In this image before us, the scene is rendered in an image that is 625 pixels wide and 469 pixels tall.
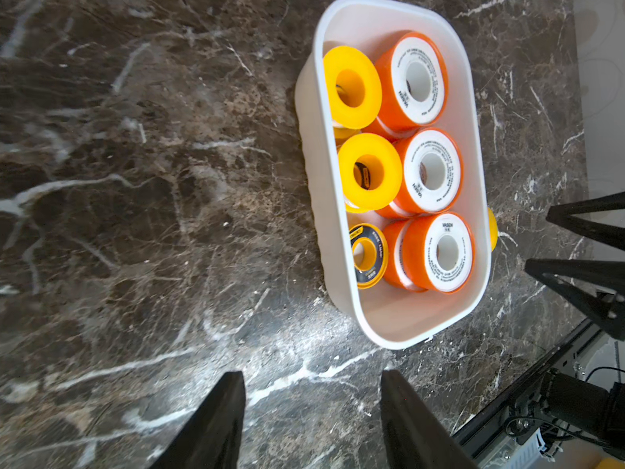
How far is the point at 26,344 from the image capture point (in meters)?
0.156

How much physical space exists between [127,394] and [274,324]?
109 mm

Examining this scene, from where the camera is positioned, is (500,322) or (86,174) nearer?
(86,174)

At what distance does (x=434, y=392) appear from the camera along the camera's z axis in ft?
1.045

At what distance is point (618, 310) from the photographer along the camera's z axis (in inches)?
8.26

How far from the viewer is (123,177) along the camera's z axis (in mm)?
177

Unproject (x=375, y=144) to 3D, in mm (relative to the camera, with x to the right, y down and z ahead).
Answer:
(50, -68, 212)

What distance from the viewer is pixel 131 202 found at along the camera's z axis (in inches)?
7.04

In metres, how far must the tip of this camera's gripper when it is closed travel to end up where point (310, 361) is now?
0.158

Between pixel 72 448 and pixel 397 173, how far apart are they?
287mm

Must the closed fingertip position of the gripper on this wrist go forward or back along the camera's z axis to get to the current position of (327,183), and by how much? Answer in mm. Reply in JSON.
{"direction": "forward", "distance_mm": 98}

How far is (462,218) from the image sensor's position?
26.4cm

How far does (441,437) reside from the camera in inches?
2.52

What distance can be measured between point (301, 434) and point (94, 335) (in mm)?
184

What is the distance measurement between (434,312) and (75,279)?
276 millimetres

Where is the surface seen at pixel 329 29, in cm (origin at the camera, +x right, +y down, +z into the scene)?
(1.2, -13.3, 18.2)

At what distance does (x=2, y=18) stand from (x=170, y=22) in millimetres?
90

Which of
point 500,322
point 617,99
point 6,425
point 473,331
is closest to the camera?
point 6,425

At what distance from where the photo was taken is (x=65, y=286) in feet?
0.536

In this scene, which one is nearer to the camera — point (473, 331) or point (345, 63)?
point (345, 63)

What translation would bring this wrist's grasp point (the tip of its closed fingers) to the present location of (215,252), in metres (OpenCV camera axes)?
(-0.075, -0.037, 0.109)

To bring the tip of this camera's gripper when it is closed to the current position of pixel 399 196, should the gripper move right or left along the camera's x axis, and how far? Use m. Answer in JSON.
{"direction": "right", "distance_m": 0.078}

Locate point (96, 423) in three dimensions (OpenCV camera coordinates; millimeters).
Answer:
(-142, 116, 171)

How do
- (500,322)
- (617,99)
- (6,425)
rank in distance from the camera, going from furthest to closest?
(617,99) → (500,322) → (6,425)

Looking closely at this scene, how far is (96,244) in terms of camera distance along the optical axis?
0.170 m

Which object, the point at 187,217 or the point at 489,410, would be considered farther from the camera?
the point at 489,410

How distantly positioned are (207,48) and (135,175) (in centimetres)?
10.6
